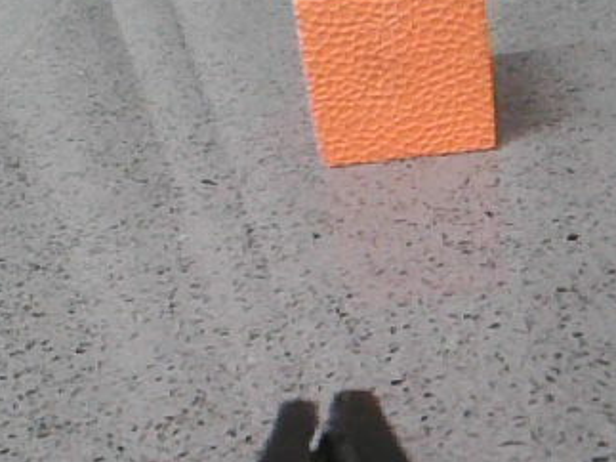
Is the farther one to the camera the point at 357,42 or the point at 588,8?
the point at 588,8

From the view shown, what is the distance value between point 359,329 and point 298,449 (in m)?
0.145

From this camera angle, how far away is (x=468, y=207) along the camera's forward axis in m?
0.284

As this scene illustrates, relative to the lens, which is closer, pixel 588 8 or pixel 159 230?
pixel 159 230

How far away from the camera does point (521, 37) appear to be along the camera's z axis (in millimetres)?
388

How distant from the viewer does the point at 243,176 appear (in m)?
0.324

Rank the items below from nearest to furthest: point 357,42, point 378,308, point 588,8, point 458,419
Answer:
point 458,419
point 378,308
point 357,42
point 588,8

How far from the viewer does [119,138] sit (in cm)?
36.8

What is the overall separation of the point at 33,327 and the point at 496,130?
164 millimetres

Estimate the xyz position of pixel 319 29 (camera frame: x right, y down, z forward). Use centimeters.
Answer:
(0.4, -6.3, 29.1)

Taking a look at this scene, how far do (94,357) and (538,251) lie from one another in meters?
0.124

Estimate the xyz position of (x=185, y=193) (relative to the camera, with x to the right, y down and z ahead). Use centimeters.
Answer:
(-4.2, -1.3, 32.0)

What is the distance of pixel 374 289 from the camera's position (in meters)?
0.256

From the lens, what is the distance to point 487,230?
0.272m

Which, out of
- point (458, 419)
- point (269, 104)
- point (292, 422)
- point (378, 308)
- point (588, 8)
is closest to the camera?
point (292, 422)

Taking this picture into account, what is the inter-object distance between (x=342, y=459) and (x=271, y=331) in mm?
152

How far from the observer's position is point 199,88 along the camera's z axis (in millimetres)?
396

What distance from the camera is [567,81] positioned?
346 millimetres

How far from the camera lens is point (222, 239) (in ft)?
0.954

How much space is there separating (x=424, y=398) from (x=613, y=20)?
23.4 centimetres

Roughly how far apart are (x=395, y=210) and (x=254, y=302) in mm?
57

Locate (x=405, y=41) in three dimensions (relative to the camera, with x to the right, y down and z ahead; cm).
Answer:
(3.0, -5.9, 29.2)

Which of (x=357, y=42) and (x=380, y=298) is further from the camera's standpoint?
(x=357, y=42)
